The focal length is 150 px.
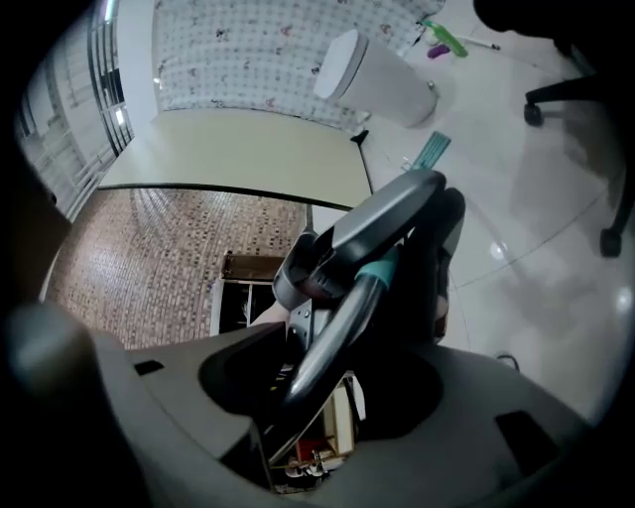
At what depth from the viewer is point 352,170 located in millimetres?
912

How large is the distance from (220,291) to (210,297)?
1.775 ft

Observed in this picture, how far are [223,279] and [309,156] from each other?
3.915ft

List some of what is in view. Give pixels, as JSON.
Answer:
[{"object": "dark pole", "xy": [327, 347]}]

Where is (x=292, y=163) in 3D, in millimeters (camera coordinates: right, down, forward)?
(-145, -503, 762)

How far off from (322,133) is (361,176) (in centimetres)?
46.6

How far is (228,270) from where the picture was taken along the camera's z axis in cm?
123.9

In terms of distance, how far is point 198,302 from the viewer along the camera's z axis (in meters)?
1.40

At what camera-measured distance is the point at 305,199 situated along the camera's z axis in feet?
2.37

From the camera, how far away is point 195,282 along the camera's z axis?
1474 millimetres

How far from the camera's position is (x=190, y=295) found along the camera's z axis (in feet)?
4.54

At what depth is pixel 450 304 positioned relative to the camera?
1.462 ft

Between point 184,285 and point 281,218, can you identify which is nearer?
point 184,285

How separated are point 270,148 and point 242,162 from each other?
0.20m

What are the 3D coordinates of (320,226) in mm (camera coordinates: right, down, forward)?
(38, -343, 1949)

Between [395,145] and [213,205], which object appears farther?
[213,205]

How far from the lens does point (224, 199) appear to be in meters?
2.10

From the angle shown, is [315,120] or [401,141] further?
[315,120]
